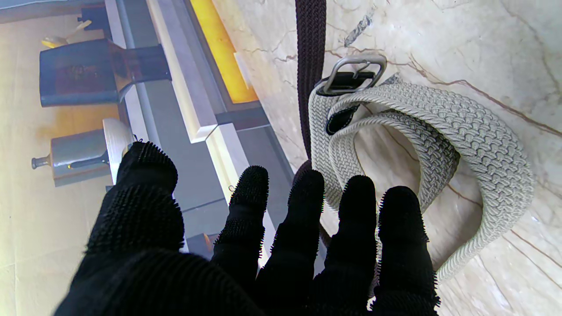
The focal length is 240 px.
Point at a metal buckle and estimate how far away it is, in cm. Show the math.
Pixel: (369, 59)
Edges: (328, 77), (385, 69)
Size in the image = √((385 − 328)² + (77 − 69)²) = 58 px
Actual size ≈ 4.6 cm
Depth = focal length × actual size / size in the image = 240 × 4.6 / 58 = 19.0 cm
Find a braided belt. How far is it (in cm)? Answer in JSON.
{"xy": [453, 130], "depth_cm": 12.3}
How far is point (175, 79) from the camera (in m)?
0.554
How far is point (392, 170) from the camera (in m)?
0.222
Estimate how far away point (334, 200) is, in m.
0.255
